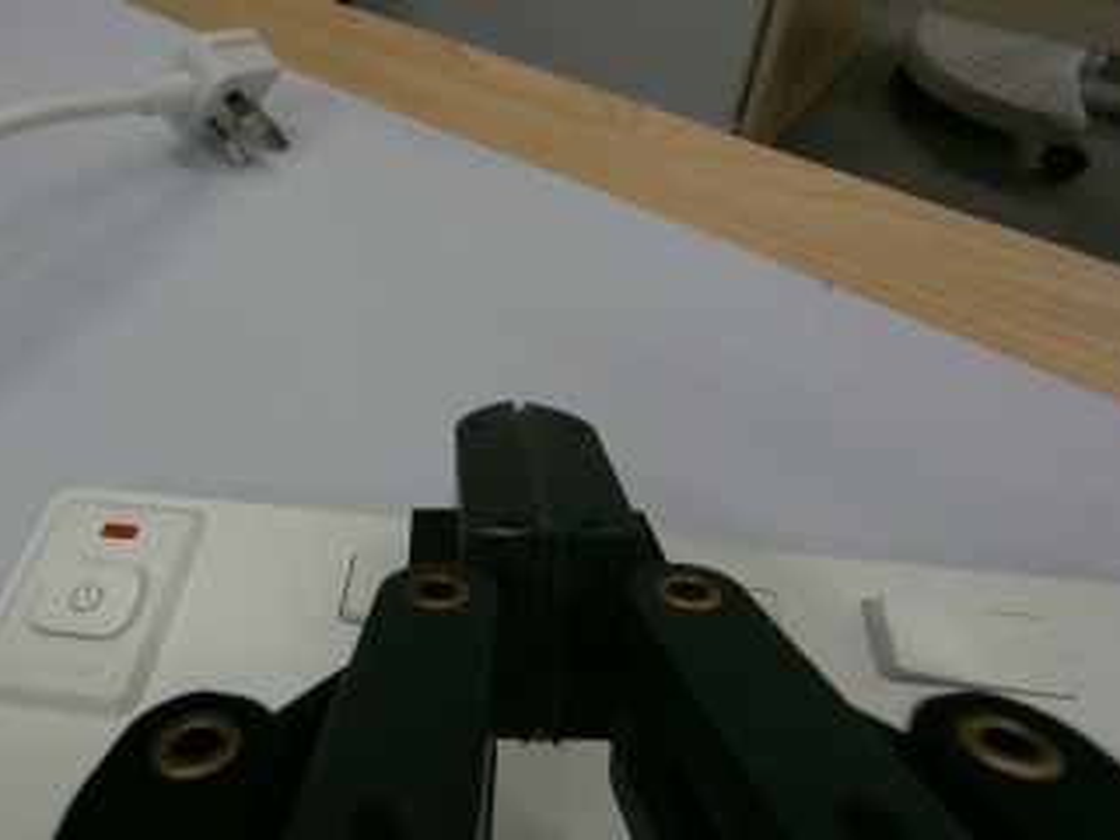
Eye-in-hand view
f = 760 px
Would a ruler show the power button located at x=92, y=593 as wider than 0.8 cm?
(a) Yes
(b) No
a
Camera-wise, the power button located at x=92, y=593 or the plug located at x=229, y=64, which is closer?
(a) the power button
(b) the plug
a
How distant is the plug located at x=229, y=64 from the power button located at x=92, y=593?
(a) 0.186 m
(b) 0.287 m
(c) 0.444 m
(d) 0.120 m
a
